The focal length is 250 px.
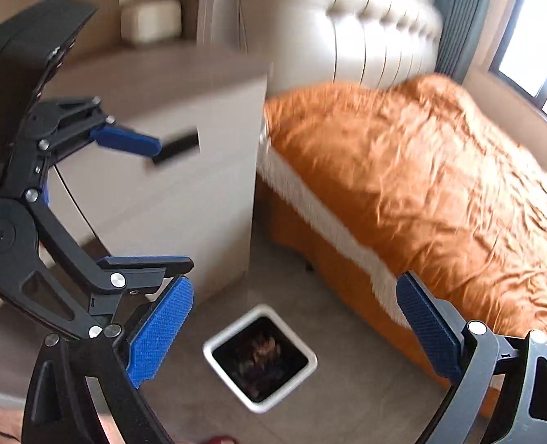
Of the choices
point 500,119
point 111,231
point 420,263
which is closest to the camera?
point 111,231

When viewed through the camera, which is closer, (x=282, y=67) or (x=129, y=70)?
(x=129, y=70)

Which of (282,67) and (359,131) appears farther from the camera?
(359,131)

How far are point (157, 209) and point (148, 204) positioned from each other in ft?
0.071

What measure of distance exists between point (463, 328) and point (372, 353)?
93.7 cm

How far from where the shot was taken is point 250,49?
1.828ft

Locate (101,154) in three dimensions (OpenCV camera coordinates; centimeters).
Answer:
(-20.4, -7.4, 24.0)

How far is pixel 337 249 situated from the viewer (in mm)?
657

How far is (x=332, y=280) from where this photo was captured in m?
0.814

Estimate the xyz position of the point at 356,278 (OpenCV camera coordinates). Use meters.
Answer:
(0.233, 0.163, 0.681)

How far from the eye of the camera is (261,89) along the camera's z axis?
353 millimetres

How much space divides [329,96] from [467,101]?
114.4cm

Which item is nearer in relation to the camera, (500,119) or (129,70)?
(129,70)

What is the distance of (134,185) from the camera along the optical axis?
31.2cm

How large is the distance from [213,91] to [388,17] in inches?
39.13

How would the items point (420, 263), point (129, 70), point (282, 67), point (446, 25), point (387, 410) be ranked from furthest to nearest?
point (446, 25), point (387, 410), point (282, 67), point (420, 263), point (129, 70)

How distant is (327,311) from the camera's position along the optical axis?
0.916 m

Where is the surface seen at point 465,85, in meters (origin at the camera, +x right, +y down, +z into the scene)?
(1.513, -1.079, 1.358)

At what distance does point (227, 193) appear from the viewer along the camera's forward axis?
1.620ft

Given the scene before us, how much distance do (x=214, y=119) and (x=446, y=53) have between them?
2.015 meters

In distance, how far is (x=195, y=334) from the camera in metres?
0.801

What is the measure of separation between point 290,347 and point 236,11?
2.962ft

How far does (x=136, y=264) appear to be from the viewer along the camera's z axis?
10.4cm
